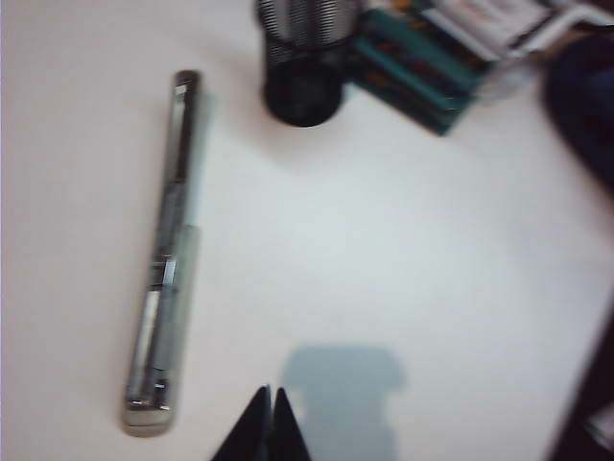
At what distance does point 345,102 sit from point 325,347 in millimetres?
237

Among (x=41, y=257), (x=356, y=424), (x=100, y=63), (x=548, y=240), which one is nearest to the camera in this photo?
(x=356, y=424)

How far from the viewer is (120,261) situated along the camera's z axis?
14.17 inches

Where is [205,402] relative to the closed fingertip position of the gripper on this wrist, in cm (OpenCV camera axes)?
(-7.0, 9.1, 22.7)

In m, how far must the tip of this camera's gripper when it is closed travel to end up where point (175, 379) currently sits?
0.254

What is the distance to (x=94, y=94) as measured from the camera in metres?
0.422

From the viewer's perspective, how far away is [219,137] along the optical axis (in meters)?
0.410

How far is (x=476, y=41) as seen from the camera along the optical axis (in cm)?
38.7

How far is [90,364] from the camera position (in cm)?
32.9

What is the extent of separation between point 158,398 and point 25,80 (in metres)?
0.334

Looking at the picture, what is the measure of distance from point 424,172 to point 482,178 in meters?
0.054

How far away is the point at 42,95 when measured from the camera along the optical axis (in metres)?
0.419

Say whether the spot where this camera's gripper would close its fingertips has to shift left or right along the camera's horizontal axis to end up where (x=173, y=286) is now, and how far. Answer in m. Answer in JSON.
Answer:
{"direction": "left", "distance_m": 0.096}

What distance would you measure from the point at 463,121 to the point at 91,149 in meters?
0.353

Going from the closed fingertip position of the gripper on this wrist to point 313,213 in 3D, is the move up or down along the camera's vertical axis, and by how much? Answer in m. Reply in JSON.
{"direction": "up", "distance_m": 0.051}

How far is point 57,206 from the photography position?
1.232 ft

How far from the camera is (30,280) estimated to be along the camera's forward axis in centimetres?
35.0

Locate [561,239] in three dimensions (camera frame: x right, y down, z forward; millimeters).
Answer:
(220, 9, 388)

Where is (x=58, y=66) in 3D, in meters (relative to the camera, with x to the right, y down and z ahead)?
(-0.251, -0.160, 0.433)

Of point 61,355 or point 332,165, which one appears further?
point 332,165

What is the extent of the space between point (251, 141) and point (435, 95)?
0.579 ft

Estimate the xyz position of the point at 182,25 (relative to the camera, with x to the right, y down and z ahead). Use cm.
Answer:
(-13.6, -21.3, 46.0)

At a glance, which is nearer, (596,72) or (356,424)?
(356,424)

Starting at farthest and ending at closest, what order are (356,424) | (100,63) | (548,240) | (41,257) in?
(100,63), (548,240), (41,257), (356,424)

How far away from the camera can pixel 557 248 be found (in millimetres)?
384

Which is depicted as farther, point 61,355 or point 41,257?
point 41,257

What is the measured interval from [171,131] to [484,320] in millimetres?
304
